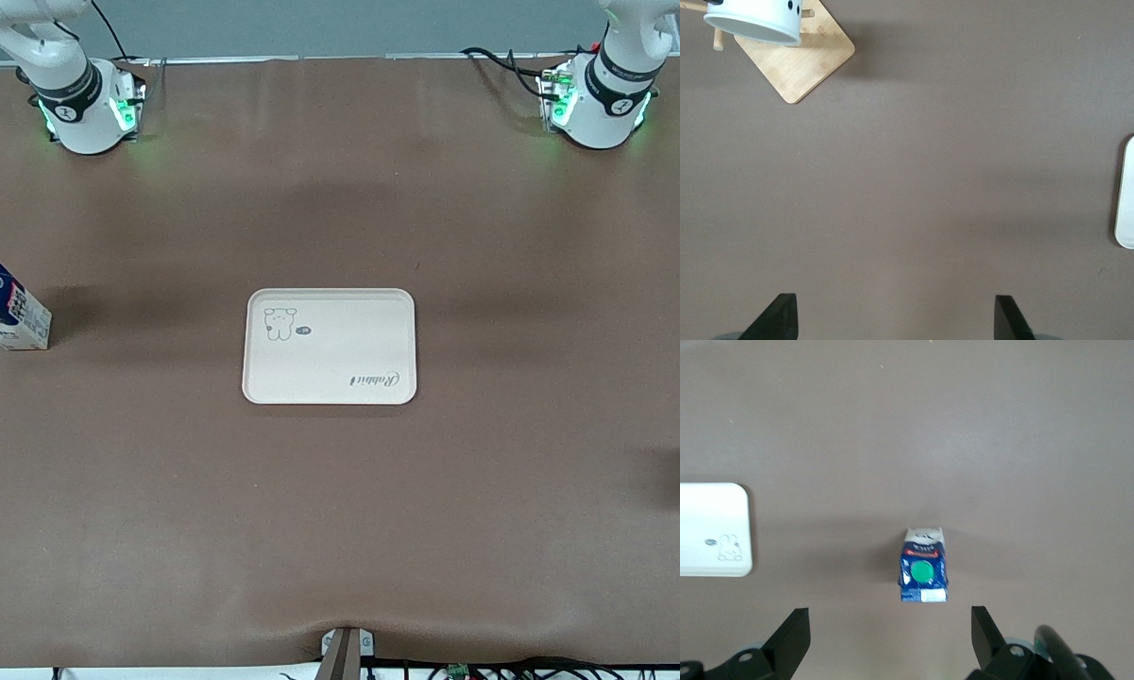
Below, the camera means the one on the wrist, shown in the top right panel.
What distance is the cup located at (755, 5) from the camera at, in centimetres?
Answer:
~33.6 cm
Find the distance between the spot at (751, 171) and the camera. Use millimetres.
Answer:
~653 mm
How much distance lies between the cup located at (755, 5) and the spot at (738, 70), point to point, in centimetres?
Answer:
~34.0 cm
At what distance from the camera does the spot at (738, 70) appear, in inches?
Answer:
~24.9 in
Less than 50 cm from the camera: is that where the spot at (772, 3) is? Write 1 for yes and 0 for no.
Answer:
1
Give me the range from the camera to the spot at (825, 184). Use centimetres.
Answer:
~64.6 cm
